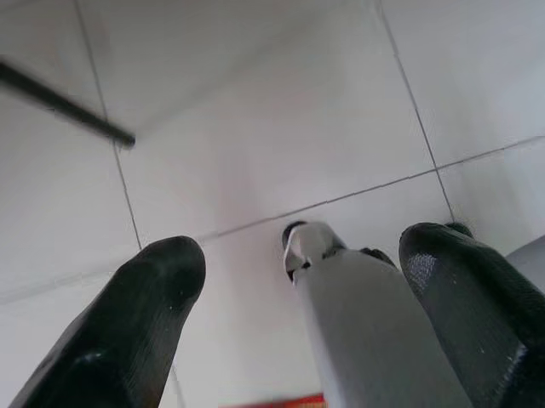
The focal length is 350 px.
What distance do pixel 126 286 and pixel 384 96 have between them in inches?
25.15

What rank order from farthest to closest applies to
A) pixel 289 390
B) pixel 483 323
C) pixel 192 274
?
1. pixel 289 390
2. pixel 192 274
3. pixel 483 323

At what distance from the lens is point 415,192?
0.615 metres

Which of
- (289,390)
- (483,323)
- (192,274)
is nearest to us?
(483,323)

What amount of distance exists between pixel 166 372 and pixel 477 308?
0.225 feet

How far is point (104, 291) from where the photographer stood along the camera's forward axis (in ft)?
0.226

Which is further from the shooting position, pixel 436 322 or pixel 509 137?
pixel 509 137

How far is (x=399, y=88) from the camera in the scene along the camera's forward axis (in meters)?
0.627

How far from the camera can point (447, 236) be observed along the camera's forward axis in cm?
8.4

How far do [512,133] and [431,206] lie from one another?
0.195m

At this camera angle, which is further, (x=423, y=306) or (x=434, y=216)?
(x=434, y=216)

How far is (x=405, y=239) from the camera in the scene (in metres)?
0.099

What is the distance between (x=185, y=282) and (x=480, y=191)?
0.671 metres

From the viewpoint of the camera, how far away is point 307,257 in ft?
0.992

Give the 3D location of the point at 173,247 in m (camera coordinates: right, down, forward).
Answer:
(-0.027, 0.012, 0.090)

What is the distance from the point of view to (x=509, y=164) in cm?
61.8

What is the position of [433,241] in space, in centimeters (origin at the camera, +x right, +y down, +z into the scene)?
(3.9, 1.0, 8.6)

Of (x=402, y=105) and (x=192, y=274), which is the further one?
(x=402, y=105)

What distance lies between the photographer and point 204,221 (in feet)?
2.060

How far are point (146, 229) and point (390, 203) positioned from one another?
44.4 centimetres

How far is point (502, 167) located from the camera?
0.618 meters

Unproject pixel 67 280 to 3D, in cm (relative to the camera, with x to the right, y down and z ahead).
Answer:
(-39.5, 14.7, 65.3)
